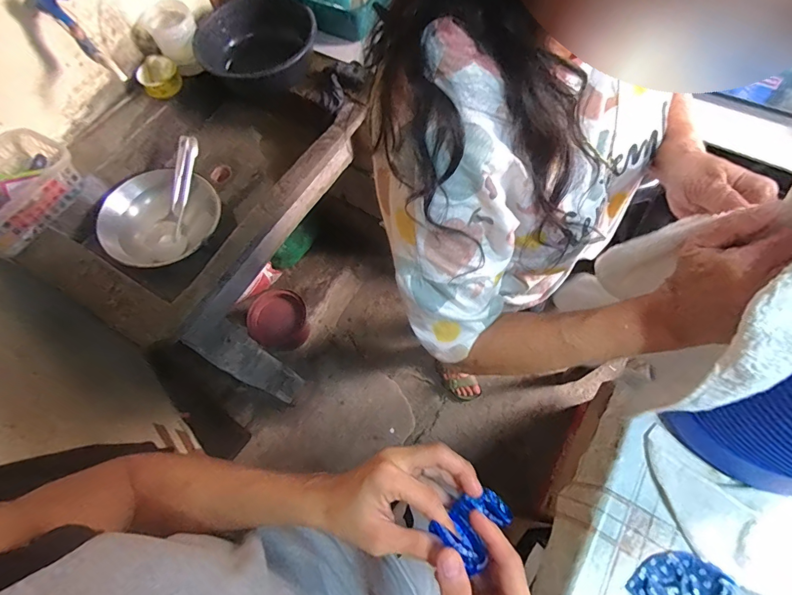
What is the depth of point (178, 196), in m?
1.012
